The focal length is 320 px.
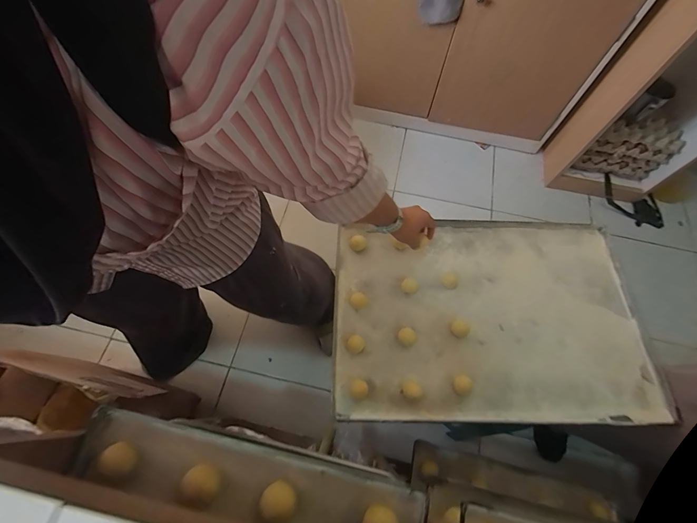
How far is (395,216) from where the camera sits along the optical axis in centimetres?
51.4

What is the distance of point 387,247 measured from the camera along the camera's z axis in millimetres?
710

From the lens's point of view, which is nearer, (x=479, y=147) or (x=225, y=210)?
(x=225, y=210)

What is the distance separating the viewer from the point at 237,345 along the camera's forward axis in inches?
42.12

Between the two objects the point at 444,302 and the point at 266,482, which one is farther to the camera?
the point at 444,302

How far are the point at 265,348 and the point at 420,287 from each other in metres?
0.623

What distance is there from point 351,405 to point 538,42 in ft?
4.565

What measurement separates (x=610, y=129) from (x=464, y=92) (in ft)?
1.795

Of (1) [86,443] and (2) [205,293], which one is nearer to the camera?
(1) [86,443]

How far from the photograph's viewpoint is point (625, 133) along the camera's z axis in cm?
115.8

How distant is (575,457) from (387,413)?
78.7cm

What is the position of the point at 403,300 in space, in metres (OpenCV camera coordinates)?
(0.113, 0.080, 0.667)

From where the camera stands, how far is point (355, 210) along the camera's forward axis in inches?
16.01

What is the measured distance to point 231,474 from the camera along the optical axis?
0.381m

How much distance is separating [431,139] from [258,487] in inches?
56.64

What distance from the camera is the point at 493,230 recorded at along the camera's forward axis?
2.412 feet

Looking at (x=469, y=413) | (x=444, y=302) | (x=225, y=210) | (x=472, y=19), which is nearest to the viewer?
(x=225, y=210)

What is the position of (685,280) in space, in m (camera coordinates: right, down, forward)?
(1.313, 0.073, 1.257)

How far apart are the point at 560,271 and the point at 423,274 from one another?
29.8cm

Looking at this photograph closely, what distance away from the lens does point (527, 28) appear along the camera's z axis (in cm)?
110.7

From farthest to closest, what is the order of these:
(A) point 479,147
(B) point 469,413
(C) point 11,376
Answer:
(A) point 479,147 → (C) point 11,376 → (B) point 469,413

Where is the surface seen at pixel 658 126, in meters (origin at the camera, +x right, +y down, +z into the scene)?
(1.148, -0.498, 1.196)

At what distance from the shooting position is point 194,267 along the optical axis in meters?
0.503
